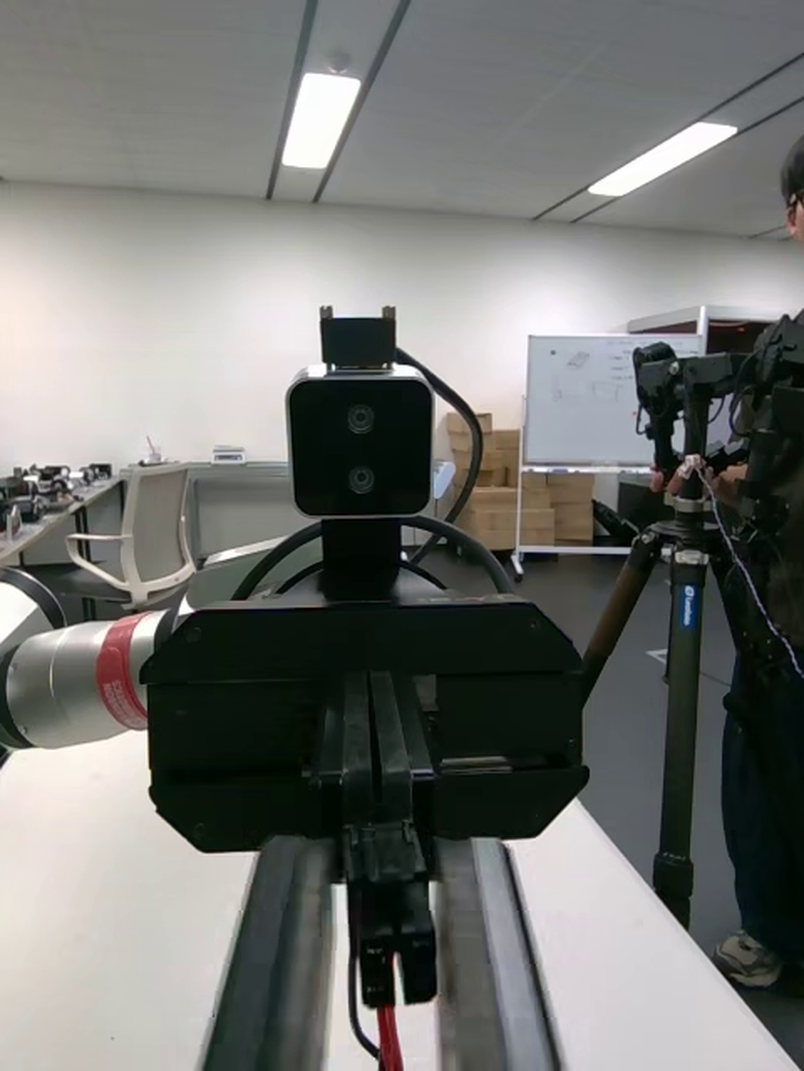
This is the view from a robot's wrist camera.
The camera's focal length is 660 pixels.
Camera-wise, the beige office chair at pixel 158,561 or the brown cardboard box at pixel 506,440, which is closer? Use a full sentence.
For the beige office chair at pixel 158,561 versus the brown cardboard box at pixel 506,440, closer to the camera is the beige office chair.
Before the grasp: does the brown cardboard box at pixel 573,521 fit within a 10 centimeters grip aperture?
no
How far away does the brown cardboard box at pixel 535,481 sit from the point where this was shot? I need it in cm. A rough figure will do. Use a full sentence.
Looking through the camera, the brown cardboard box at pixel 535,481 is about 532 centimeters away.
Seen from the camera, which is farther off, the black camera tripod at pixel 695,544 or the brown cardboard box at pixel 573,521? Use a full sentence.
Of the black camera tripod at pixel 695,544 and the brown cardboard box at pixel 573,521, the one farther from the camera is the brown cardboard box.
